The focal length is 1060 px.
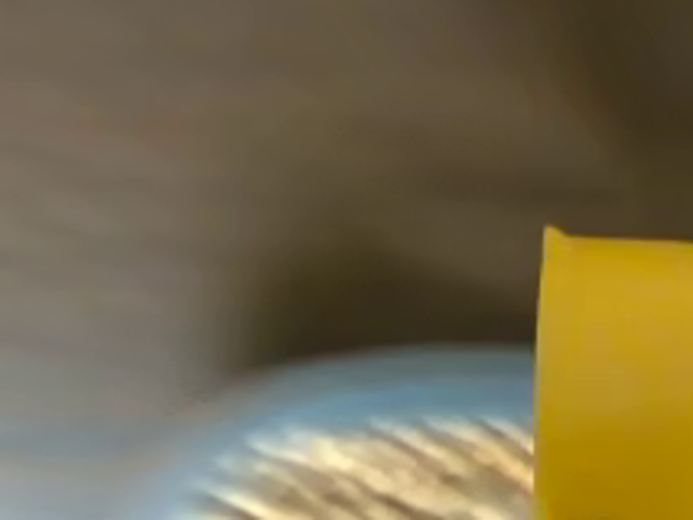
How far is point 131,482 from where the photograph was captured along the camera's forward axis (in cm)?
26.4

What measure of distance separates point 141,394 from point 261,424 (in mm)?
76

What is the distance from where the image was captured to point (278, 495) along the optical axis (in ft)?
0.687

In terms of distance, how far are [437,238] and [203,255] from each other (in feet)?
0.189

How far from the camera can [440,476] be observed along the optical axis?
22.1 cm

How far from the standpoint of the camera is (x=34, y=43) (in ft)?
0.843

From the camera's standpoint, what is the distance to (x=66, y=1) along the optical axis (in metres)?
0.257

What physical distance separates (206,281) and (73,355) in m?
0.035

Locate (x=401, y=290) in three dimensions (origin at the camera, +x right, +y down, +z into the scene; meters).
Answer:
(0.015, 0.008, 0.269)

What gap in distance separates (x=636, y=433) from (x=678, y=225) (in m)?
0.181

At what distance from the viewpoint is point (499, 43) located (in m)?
0.269

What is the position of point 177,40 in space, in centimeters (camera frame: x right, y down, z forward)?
(-3.9, -5.2, 26.0)

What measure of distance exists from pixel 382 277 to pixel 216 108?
0.057 metres

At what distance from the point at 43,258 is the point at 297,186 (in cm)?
6.1

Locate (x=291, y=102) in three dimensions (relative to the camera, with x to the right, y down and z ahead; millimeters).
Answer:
(-12, -38, 264)

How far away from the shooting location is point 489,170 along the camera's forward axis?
270mm

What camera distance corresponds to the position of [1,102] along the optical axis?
257mm

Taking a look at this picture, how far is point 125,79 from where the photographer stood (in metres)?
0.259
